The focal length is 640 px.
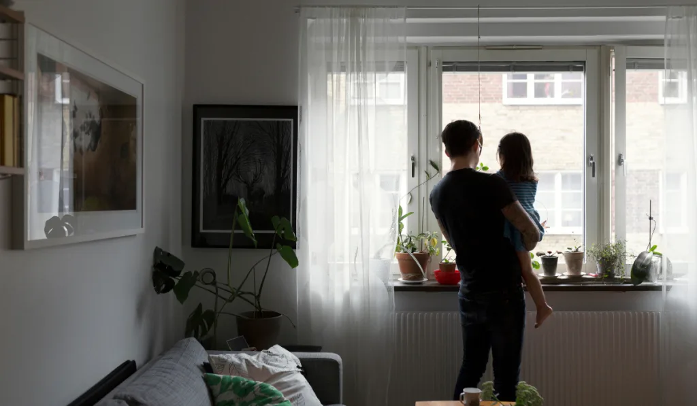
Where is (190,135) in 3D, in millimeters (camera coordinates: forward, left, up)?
(3531, 867, 371)

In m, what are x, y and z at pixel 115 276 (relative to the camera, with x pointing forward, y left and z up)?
(2.55, 0.93, -0.29)

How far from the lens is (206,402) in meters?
2.31

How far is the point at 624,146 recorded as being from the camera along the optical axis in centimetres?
372

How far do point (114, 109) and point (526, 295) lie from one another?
2.30 meters

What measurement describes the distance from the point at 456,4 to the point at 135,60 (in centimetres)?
175

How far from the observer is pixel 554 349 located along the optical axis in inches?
135

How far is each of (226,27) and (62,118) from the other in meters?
1.65

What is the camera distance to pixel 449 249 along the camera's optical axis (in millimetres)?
3508

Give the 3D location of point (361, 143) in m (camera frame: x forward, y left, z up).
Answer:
(3.36, -0.07, 0.31)

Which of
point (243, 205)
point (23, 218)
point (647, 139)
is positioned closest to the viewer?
point (23, 218)

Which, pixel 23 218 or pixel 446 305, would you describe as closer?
pixel 23 218

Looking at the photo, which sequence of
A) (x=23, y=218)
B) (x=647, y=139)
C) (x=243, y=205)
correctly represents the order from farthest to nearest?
(x=647, y=139) > (x=243, y=205) > (x=23, y=218)

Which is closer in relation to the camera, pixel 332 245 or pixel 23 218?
pixel 23 218

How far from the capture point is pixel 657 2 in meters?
3.47

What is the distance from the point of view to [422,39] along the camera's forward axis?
3.66m

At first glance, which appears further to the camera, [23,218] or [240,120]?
[240,120]

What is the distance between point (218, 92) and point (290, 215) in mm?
782

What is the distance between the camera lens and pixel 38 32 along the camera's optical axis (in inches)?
74.2

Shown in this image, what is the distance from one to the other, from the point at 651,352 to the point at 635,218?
758 millimetres

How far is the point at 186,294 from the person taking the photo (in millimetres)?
2979

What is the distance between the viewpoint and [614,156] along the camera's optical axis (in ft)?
12.3

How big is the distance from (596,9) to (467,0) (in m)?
0.72
